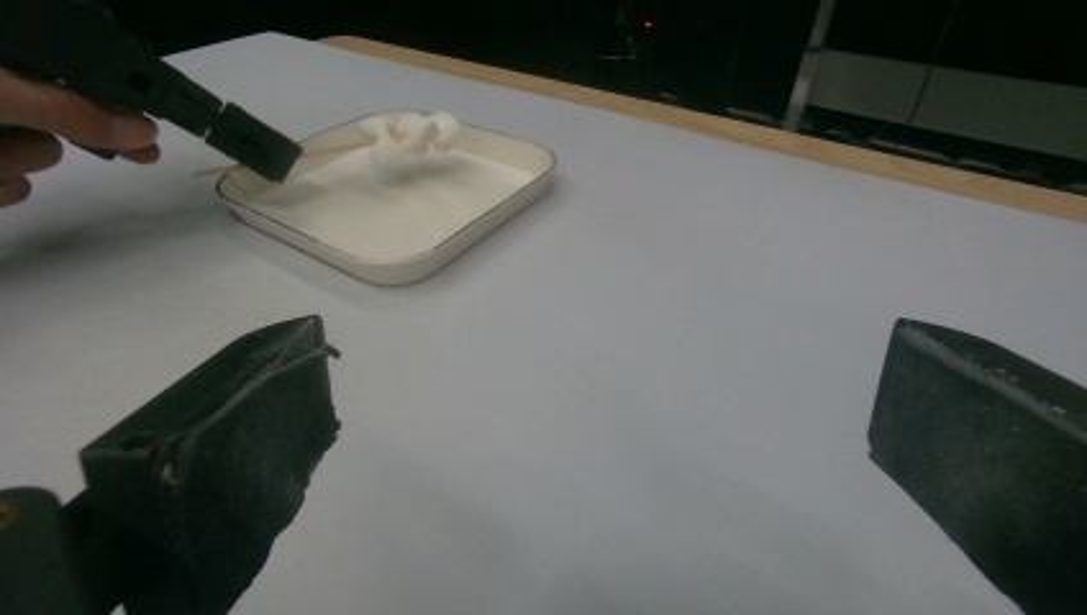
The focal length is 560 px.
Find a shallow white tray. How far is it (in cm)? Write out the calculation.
Position in the image: (385, 219)
Endpoints: (276, 235), (546, 183)
Span in the image = √((546 - 276)² + (235 - 183)²) = 275 px
Actual span ≈ 14.3 cm
Depth = focal length × actual span / span in the image = 560 × 14.3 / 275 = 29.1 cm
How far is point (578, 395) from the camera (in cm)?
21.0
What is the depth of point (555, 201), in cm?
32.8
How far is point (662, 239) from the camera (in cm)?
29.5
